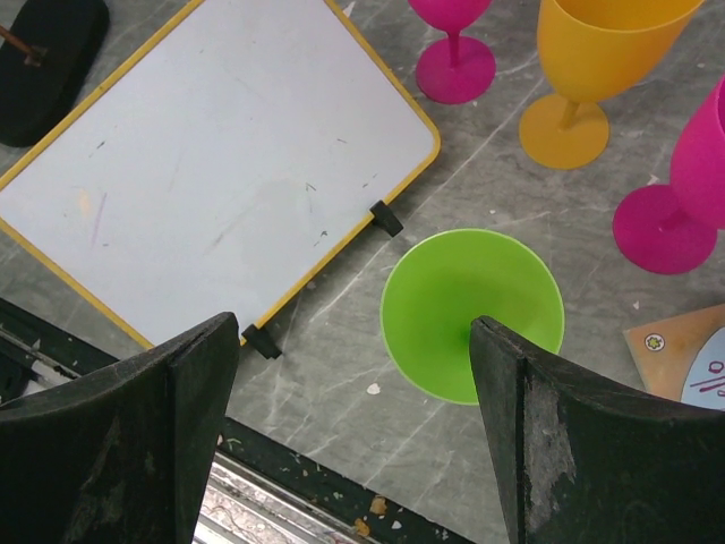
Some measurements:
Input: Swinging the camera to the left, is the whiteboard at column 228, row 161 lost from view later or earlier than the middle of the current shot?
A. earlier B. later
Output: B. later
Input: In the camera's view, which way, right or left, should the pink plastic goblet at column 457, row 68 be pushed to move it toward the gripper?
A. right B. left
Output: B. left
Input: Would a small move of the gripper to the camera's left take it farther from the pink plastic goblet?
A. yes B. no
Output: A. yes
